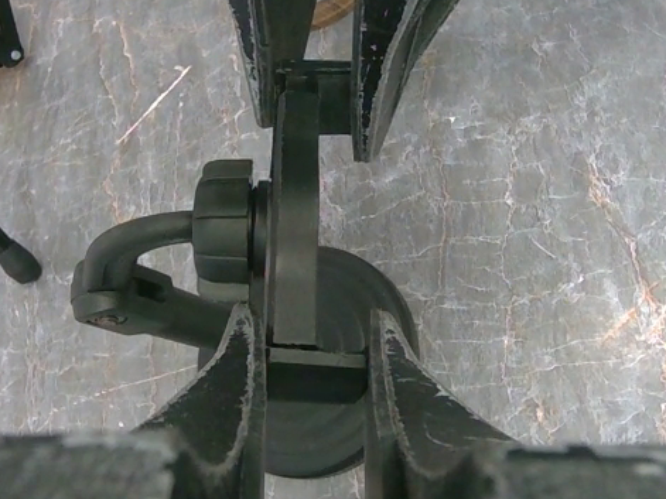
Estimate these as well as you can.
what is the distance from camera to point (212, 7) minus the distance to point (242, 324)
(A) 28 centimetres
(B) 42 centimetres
(A) 28 centimetres

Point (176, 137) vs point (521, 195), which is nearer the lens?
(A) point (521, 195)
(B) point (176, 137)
(A) point (521, 195)

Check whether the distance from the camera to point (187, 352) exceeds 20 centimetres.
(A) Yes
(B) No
(A) Yes

